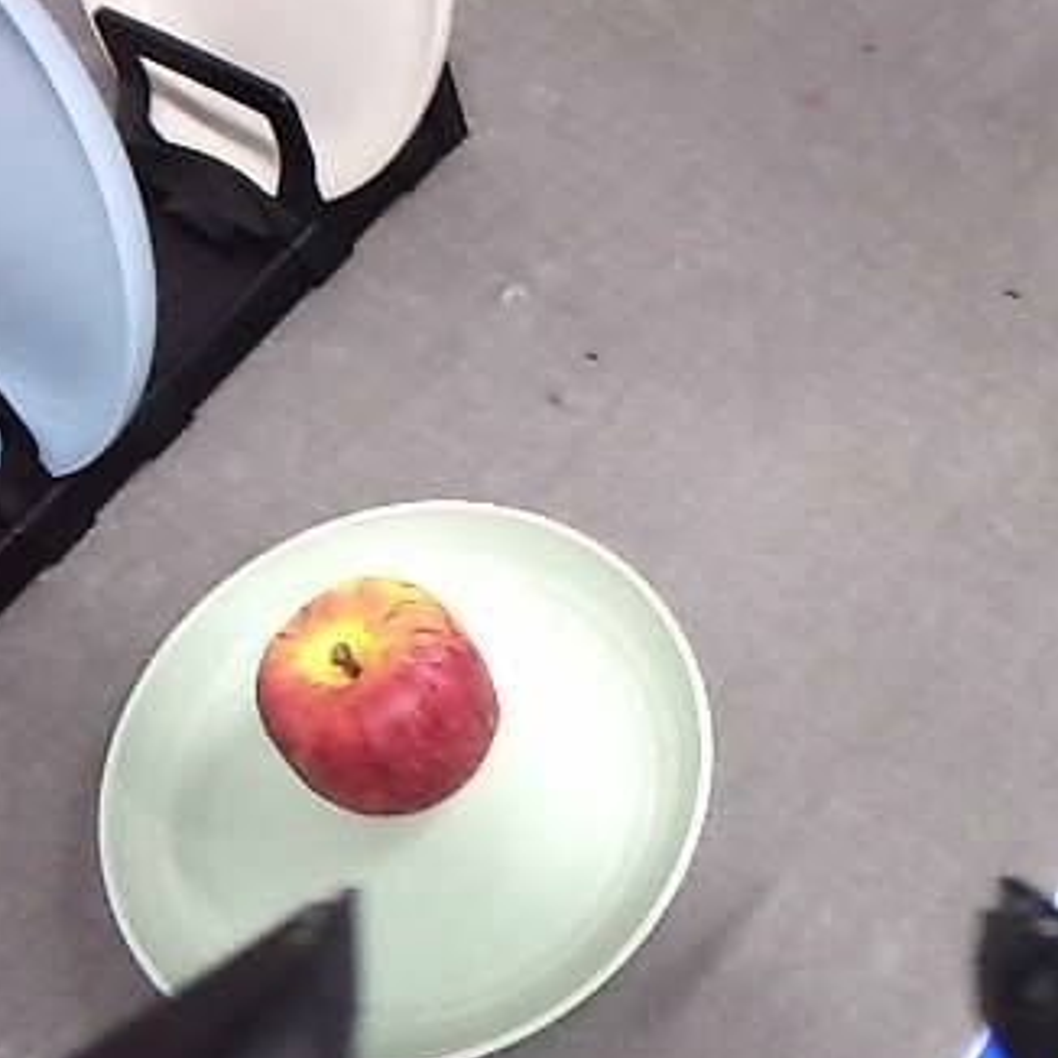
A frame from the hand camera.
**Question:** How wide should I open the fingers to get around the apple?
**Answer:** 7 cm

